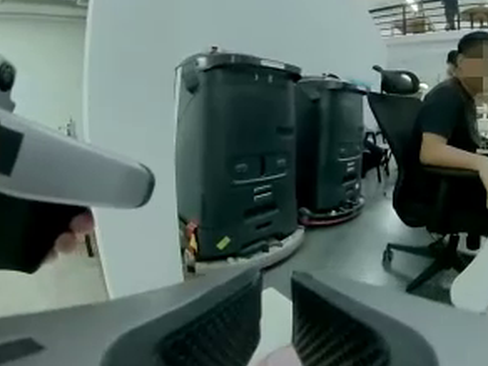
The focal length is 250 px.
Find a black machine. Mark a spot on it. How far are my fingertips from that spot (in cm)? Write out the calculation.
Where the fingertips would meet: pixel (262, 271), depth ≈ 10.7 cm
Black machine: pixel (236, 101), depth ≈ 103.8 cm
Ahead = object depth − fingertip depth = 103.8 − 10.7 = 93.1 cm
Right of the fingertips ≈ -16.8 cm
Down from the fingertips ≈ -26.9 cm
Straight-line distance = √(ahead² + right² + down²) = √(93.1² + (-16.8)² + (-26.9)²) = 98.4 cm
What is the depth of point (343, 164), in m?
1.725
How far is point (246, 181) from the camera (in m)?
1.107
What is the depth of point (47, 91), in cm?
280.4
